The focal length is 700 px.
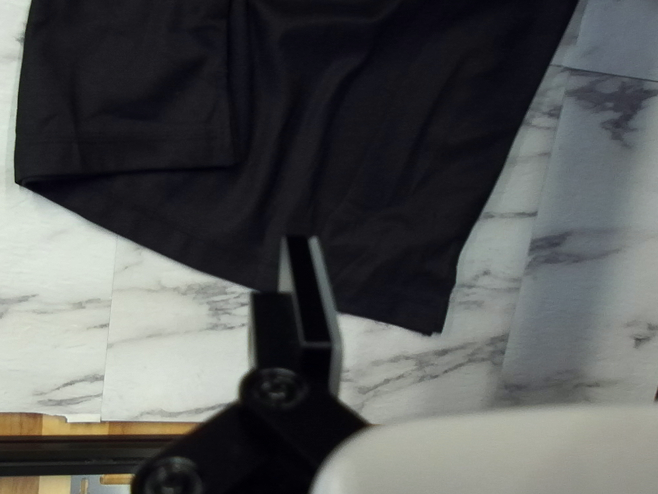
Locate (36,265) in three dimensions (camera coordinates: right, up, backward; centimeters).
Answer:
(-18.6, -1.2, -42.1)

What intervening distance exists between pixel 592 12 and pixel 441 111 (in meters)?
0.128

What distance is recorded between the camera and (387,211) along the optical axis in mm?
499

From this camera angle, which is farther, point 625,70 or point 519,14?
point 625,70

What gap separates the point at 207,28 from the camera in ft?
1.389

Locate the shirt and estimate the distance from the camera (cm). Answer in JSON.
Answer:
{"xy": [381, 90], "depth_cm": 47.7}

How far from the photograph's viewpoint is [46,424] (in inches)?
17.75

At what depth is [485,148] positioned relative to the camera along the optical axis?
513 mm

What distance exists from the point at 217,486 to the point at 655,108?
1.790 ft

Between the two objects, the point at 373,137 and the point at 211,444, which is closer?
the point at 211,444

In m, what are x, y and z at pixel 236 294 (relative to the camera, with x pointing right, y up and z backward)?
(-0.064, -0.032, -0.474)

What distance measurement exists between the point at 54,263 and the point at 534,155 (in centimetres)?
34.7

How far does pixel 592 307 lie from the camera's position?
0.587 m

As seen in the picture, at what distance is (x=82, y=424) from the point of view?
1.506 feet

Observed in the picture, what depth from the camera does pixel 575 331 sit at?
0.588 metres

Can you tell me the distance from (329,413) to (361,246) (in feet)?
1.302

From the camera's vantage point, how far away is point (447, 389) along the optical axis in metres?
0.558

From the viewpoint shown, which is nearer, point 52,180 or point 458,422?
point 458,422
